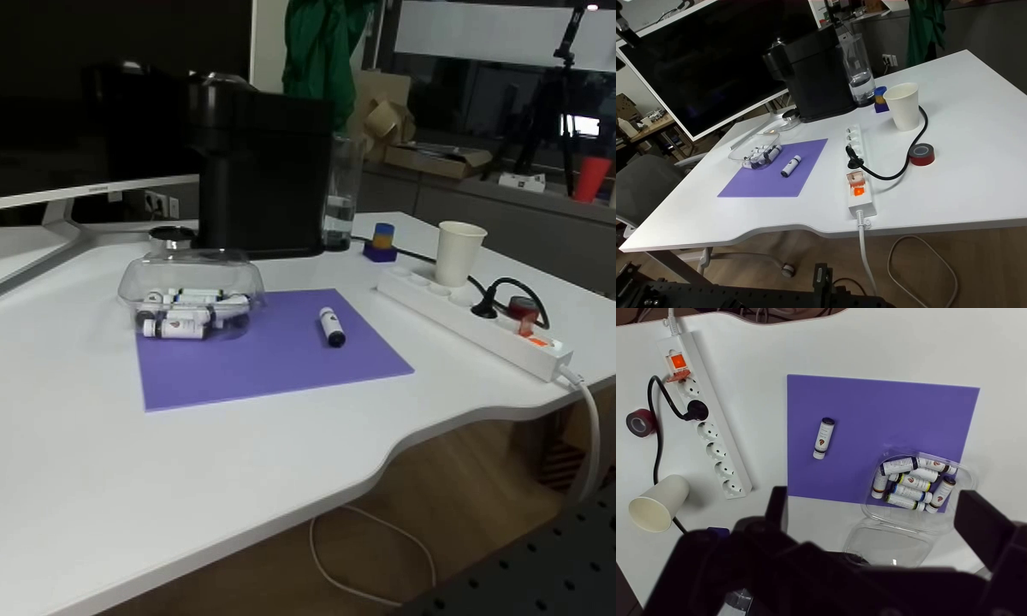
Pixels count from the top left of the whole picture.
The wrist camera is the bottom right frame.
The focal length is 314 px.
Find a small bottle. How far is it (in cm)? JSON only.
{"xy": [824, 439], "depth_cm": 57.8}
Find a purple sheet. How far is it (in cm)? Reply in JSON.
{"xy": [848, 406], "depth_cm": 56.4}
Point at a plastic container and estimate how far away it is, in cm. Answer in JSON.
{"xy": [971, 476], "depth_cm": 59.7}
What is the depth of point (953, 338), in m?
0.492
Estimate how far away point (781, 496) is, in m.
0.143
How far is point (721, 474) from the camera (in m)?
0.635
